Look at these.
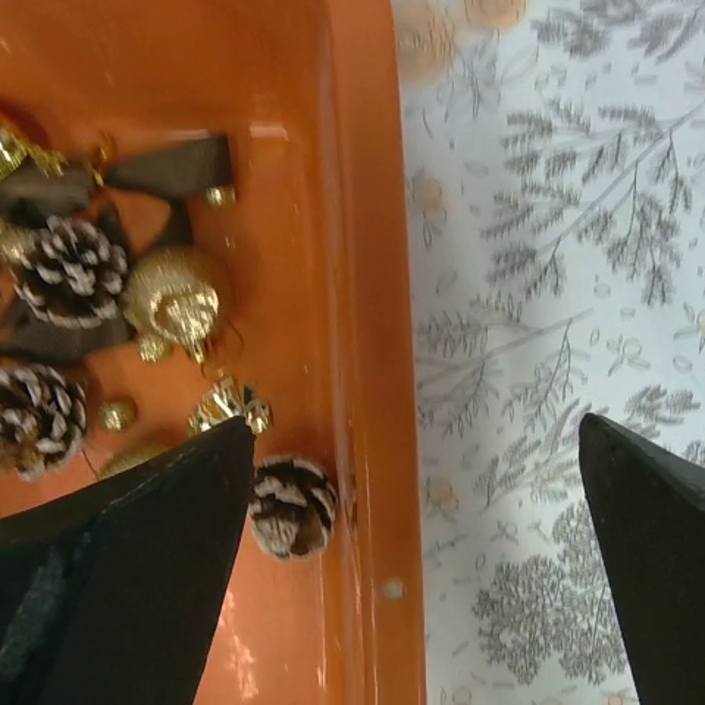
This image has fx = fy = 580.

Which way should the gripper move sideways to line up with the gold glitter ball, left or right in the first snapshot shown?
Left.

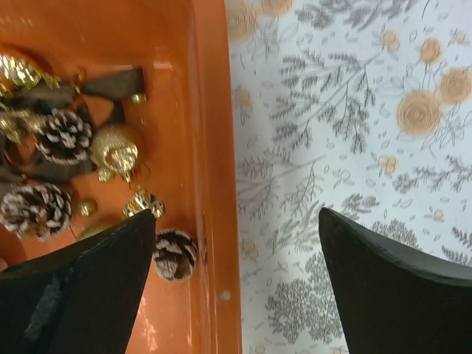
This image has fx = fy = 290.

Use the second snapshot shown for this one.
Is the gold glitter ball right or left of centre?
Left.

